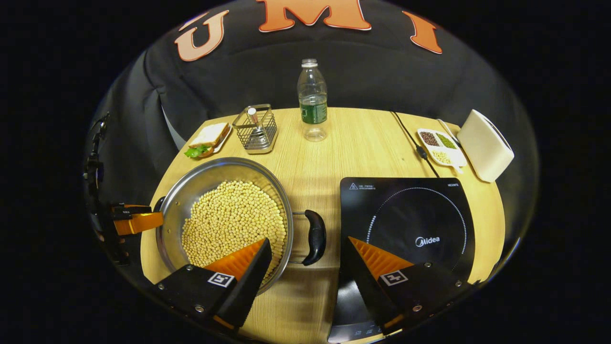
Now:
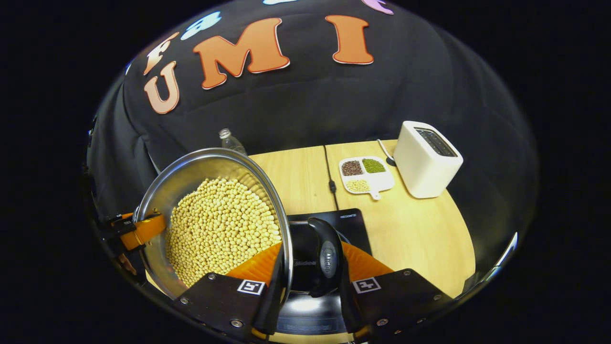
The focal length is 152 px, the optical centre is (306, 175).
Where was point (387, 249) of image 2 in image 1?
hidden
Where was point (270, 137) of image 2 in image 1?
hidden
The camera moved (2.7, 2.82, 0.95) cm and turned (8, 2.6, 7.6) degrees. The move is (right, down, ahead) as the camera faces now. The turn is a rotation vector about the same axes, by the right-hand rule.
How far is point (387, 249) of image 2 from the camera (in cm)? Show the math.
Match in image 1: hidden, so can't triangulate
Estimated depth ≈ 23.7 cm
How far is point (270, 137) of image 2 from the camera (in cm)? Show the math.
Match in image 1: hidden, so can't triangulate
Estimated depth ≈ 59.1 cm
